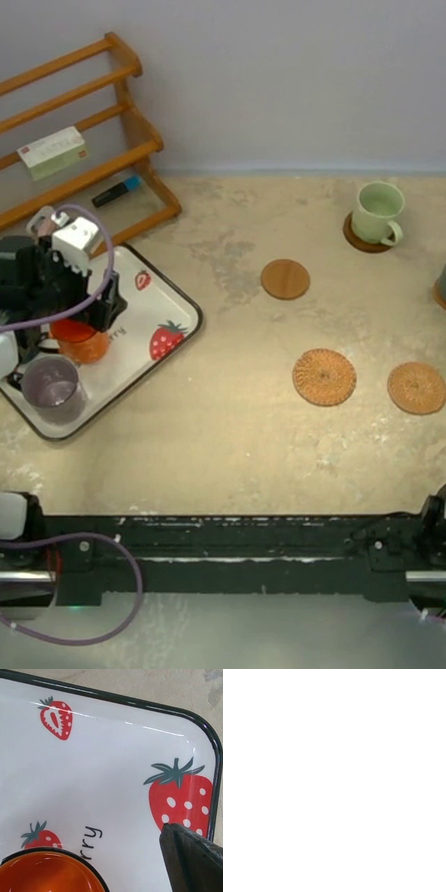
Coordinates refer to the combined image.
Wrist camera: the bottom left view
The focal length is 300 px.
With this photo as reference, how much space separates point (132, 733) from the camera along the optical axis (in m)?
0.284

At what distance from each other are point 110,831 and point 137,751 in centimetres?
8.0

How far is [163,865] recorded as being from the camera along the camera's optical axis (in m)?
0.264

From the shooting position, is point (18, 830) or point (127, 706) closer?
point (18, 830)

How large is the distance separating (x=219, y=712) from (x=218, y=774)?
0.072 m

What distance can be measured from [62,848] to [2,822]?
0.057m

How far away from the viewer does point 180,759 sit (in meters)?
0.285

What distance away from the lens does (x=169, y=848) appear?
0.147 metres

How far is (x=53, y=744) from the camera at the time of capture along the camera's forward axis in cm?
27.4

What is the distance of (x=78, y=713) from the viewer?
28.1 cm

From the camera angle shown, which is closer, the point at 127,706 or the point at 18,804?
the point at 18,804

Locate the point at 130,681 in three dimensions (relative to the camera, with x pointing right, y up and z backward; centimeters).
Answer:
(1.8, 10.1, -30.1)

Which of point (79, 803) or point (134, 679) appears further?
point (134, 679)

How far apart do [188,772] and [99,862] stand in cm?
11.7

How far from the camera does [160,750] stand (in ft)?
0.932

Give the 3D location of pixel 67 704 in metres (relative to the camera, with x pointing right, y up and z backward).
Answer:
(-0.042, 0.073, -0.280)

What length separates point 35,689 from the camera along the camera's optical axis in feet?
0.904
